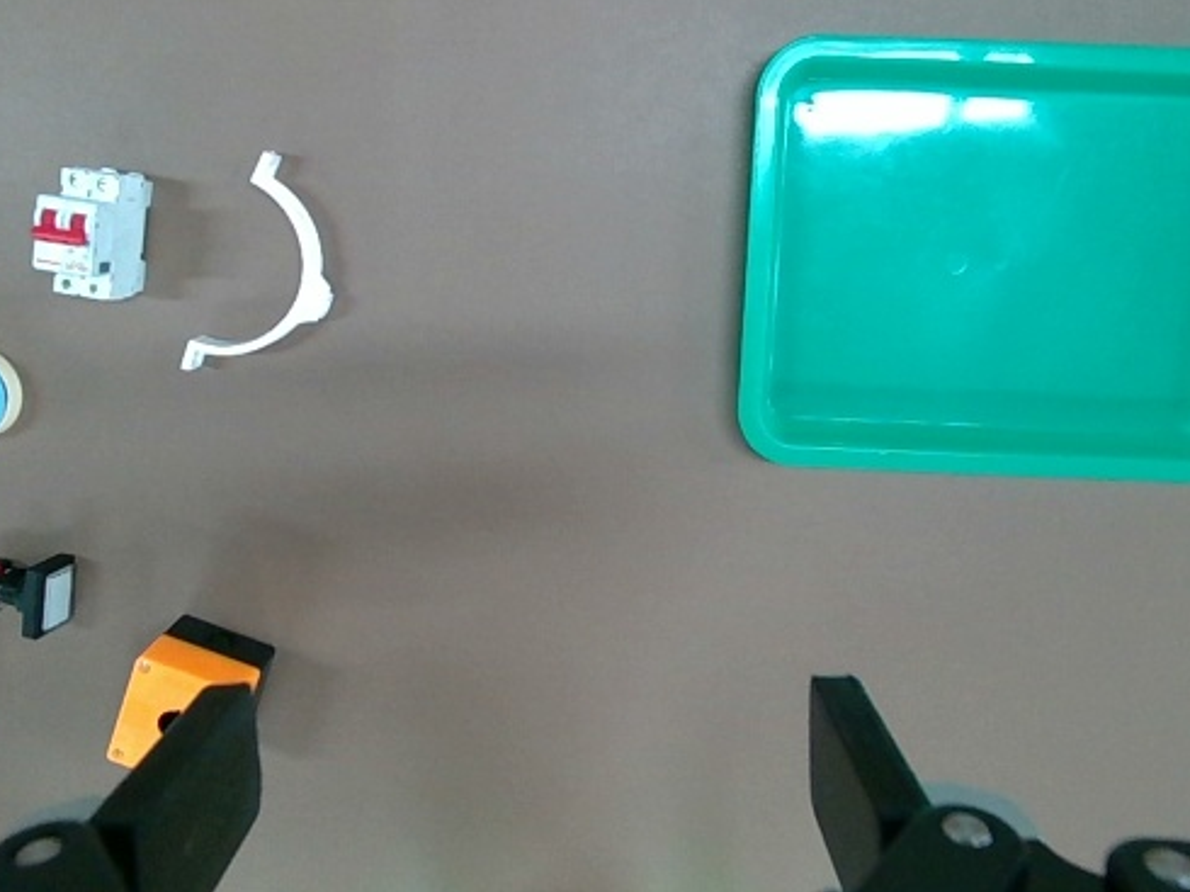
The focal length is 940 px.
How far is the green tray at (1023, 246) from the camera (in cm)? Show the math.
Physical size ~ 26.1 cm
Edges: (1017, 472), (1036, 45)
Size in pixels = sqrt((1036 - 1017)**2 + (472 - 45)**2) = 427 px
Depth = focal length * physical size / size in pixels = 940 * 26.1 / 427 = 57.5 cm
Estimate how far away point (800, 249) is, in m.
0.601
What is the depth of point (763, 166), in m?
0.567
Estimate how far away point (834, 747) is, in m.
0.134
